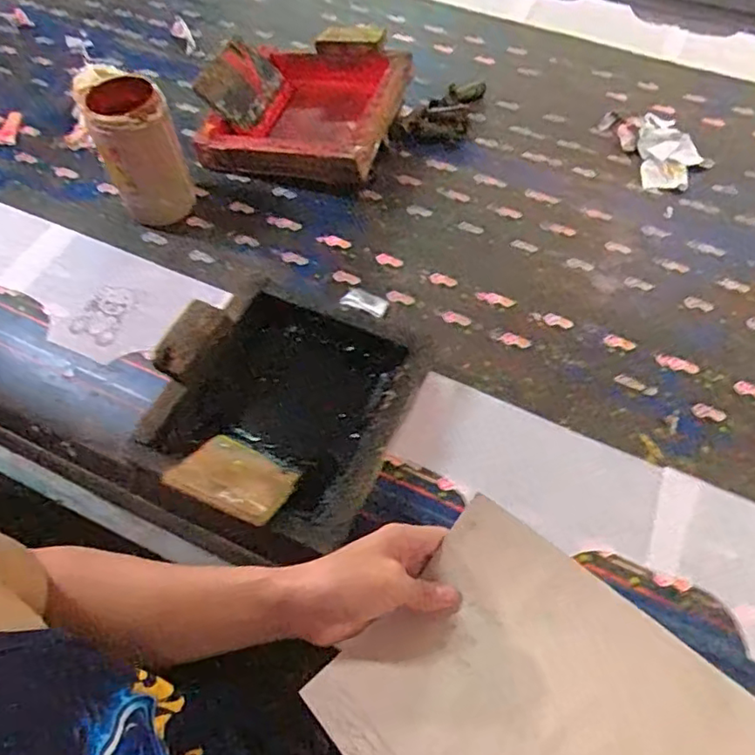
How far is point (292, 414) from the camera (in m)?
0.60
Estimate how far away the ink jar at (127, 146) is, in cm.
74.4
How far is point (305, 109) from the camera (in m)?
0.84
